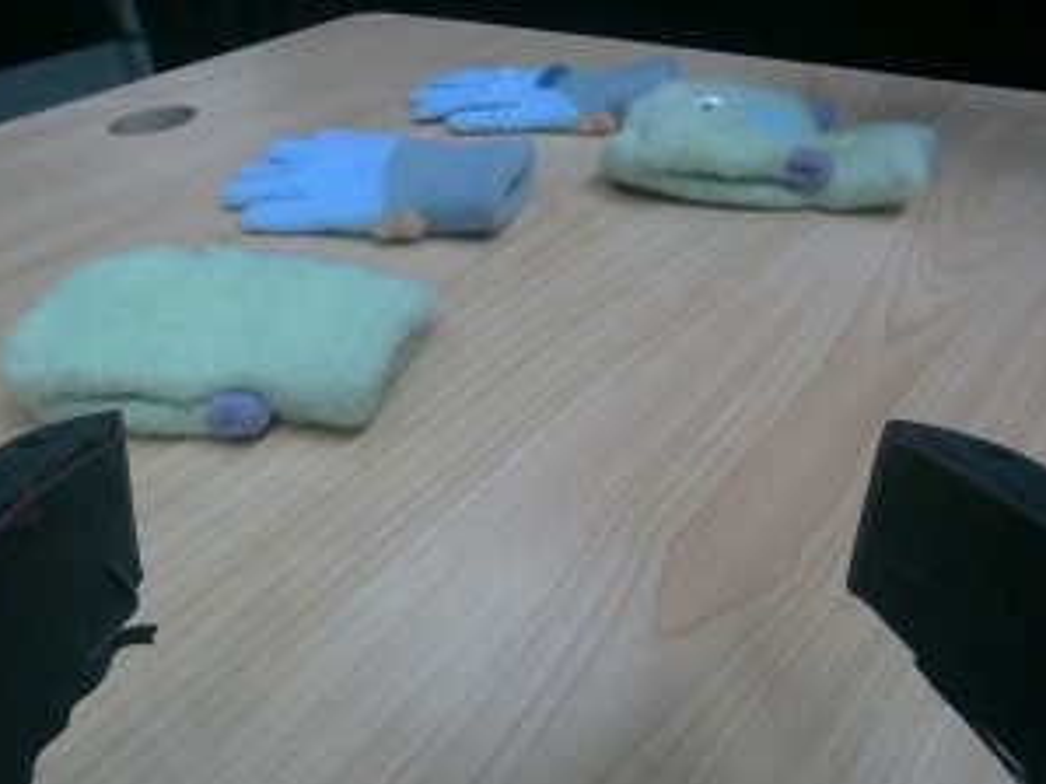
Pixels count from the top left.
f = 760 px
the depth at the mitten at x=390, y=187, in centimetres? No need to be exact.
Its depth is about 29 cm.

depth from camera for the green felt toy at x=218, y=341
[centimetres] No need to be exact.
21 cm or so.

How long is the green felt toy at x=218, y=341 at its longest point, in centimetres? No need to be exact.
About 11 cm.

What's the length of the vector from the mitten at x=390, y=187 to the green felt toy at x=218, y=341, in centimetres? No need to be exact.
About 12 cm apart.

